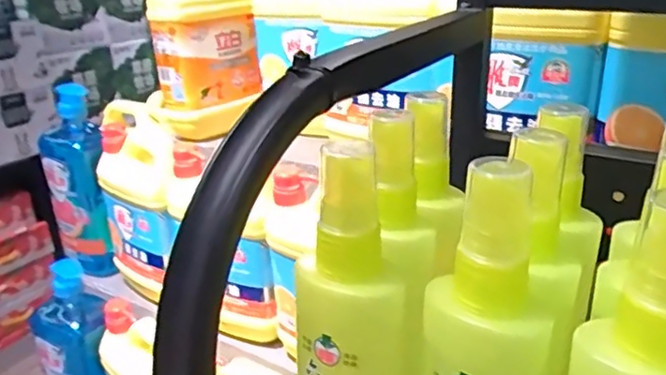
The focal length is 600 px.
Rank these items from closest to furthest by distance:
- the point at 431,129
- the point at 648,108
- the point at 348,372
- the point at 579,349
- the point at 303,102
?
the point at 579,349, the point at 348,372, the point at 303,102, the point at 431,129, the point at 648,108

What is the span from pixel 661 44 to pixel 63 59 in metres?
1.94

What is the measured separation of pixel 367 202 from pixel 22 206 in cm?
201.6

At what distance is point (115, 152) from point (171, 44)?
6.55 inches

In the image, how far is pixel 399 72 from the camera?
0.982ft

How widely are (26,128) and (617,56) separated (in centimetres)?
192.5

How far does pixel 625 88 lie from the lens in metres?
0.48

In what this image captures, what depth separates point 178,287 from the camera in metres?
0.21

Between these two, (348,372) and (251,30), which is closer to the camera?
(348,372)

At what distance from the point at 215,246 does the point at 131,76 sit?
2285 mm

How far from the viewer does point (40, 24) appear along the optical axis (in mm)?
1860

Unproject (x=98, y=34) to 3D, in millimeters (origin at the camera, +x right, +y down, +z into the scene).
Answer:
(-841, -549, 2154)

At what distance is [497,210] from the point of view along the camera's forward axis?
7.11 inches

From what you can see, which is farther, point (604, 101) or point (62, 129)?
point (62, 129)

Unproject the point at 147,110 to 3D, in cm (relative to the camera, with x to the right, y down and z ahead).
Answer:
(-28.0, -11.7, 91.1)

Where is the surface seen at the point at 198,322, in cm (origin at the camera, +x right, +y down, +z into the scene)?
(-4.8, 4.8, 21.3)

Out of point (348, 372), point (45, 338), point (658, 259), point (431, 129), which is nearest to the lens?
point (658, 259)

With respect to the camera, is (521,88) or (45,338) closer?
(521,88)

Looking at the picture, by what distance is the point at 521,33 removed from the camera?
19.74 inches

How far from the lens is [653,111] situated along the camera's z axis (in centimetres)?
47.6

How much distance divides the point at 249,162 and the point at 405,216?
0.236 ft

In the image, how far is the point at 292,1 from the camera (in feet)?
2.59

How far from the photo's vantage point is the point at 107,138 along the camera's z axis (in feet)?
2.55
